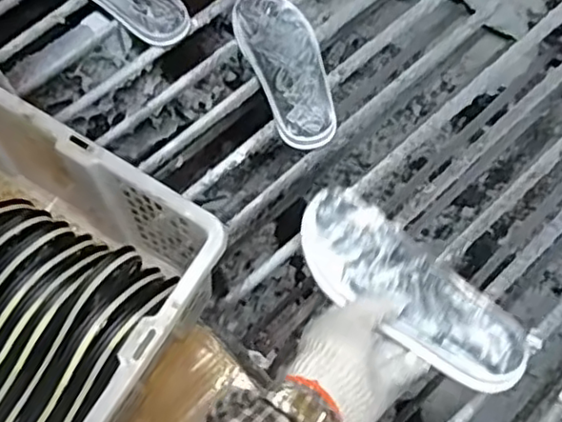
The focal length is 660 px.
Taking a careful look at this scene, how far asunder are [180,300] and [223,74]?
2.166 feet

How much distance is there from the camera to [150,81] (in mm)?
1026

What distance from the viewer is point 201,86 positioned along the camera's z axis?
3.600ft

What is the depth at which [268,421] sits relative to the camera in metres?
0.457

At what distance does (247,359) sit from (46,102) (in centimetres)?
51.1

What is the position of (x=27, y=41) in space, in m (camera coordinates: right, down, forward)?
(-0.340, -0.227, 0.900)

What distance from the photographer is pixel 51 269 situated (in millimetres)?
610

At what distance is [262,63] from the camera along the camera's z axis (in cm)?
83.4

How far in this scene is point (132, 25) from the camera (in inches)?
34.61

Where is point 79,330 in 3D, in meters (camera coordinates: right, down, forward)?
(-0.179, 0.106, 0.587)

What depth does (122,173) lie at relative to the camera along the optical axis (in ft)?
1.860

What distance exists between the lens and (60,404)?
22.47 inches

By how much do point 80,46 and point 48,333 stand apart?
0.451 m

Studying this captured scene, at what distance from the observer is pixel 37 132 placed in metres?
0.593

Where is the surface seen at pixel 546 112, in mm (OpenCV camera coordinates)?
(528, -194, 1297)

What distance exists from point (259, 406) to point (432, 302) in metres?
0.189

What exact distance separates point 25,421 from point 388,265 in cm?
34.6
